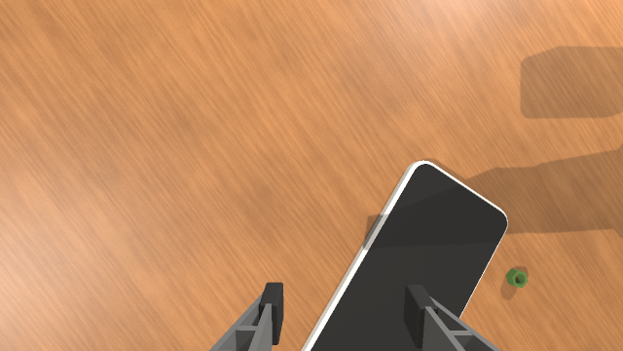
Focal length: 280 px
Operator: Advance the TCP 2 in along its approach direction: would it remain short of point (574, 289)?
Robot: Yes
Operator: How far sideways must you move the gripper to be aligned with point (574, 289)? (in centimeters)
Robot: It comes to 15.8 cm to the right.
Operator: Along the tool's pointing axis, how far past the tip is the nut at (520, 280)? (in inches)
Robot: 2.8 in forward.
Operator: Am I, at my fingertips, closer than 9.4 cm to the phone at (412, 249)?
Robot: Yes
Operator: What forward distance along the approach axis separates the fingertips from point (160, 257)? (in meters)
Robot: Approx. 0.043 m.
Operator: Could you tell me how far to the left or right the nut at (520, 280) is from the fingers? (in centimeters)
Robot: 11.7 cm to the right, roughly.
